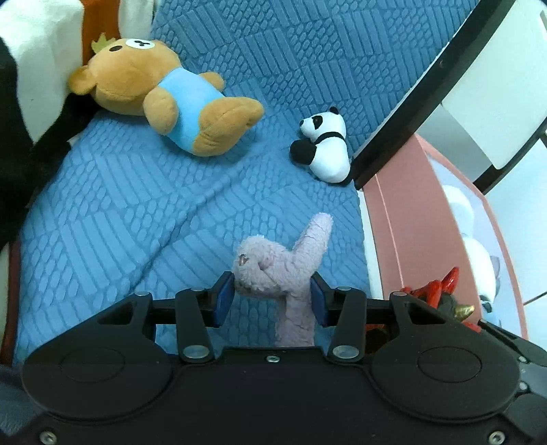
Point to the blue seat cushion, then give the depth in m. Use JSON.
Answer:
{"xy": [119, 212], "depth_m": 0.200}

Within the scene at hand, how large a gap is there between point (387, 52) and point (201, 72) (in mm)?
259

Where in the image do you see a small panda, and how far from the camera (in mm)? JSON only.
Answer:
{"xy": [325, 143], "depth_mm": 325}

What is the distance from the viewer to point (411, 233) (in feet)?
0.959

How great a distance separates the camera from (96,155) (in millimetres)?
213

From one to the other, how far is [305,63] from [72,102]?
0.972 feet

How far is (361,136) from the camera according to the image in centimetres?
37.4

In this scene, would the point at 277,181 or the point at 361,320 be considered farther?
the point at 277,181

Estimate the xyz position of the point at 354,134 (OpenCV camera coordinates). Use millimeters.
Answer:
(127, -125, 374)

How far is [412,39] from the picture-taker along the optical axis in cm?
24.8

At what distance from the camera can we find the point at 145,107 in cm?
20.7

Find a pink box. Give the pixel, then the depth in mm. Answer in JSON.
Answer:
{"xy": [410, 239], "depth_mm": 290}

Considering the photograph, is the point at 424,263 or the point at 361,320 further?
the point at 424,263

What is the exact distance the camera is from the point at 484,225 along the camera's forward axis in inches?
16.79

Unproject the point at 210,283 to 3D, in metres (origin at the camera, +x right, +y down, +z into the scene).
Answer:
(-0.054, 0.059, 0.210)

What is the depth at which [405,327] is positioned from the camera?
67mm

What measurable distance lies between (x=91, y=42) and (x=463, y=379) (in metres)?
0.385

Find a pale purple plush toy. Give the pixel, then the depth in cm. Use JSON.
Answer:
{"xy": [280, 263], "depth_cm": 13.6}

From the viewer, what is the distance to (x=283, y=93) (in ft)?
1.128

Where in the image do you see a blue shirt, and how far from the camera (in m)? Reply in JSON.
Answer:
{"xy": [190, 101], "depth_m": 0.223}

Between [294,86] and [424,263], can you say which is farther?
[294,86]

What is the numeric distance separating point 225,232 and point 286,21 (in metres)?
0.267
